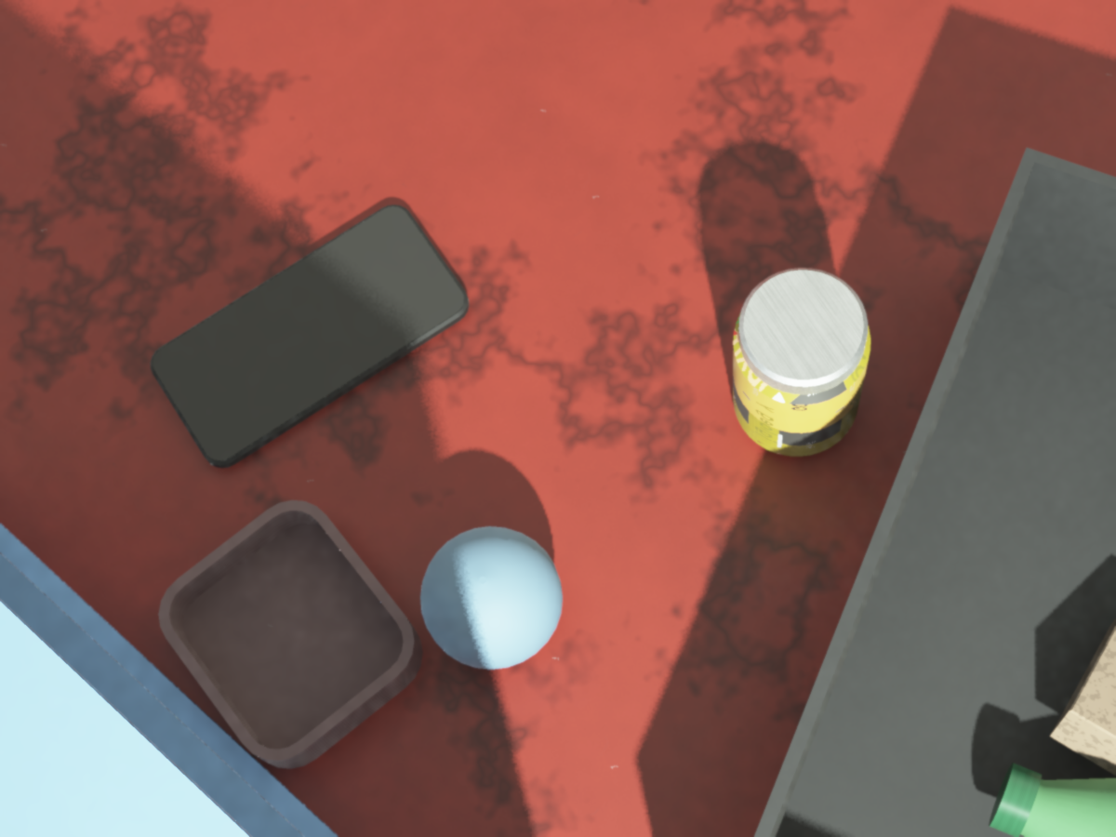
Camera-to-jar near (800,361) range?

80.8 centimetres

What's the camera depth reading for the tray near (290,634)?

88.8 centimetres

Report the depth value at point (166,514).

91.8 centimetres

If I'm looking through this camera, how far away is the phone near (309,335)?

93.4 centimetres

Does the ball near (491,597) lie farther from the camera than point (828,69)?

no

